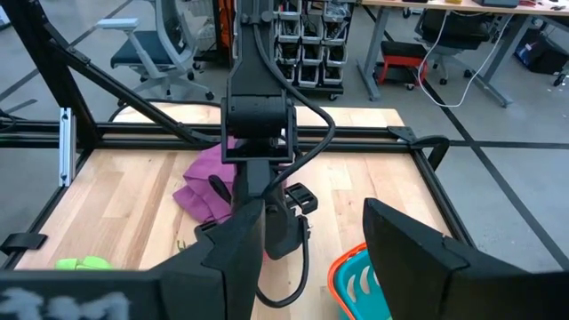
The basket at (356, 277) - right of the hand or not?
Yes.
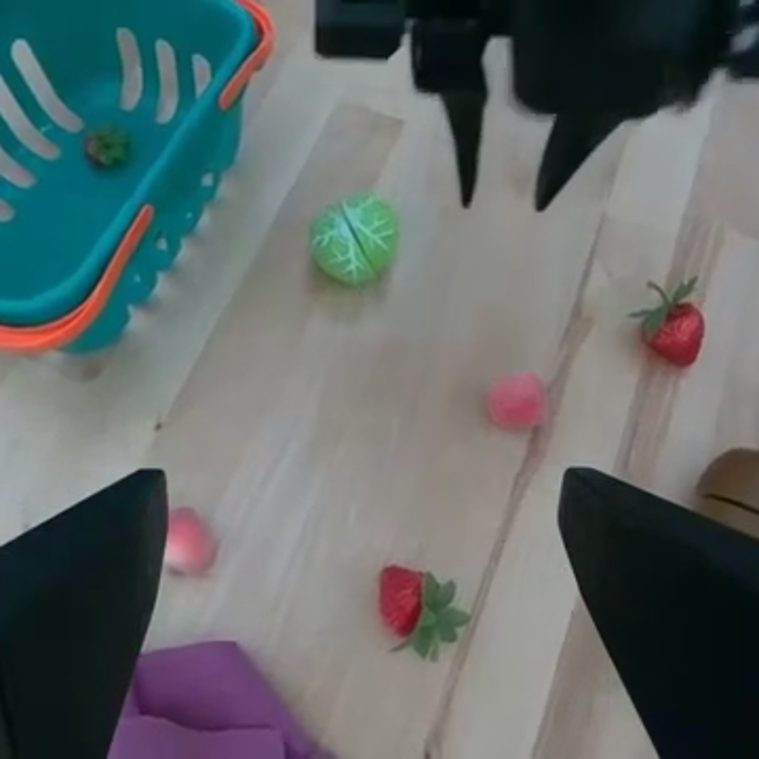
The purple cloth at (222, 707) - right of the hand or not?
No.
